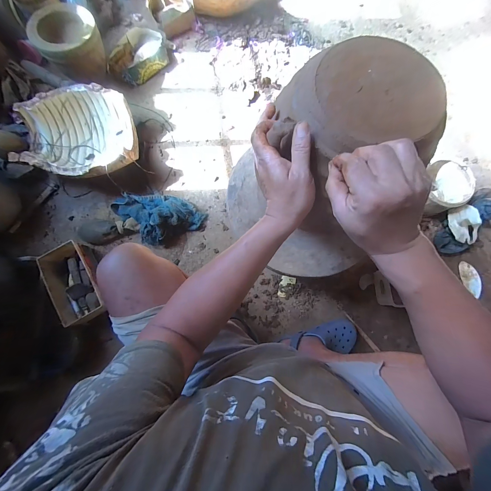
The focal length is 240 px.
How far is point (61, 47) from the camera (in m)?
0.778
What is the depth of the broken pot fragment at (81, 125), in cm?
82.6
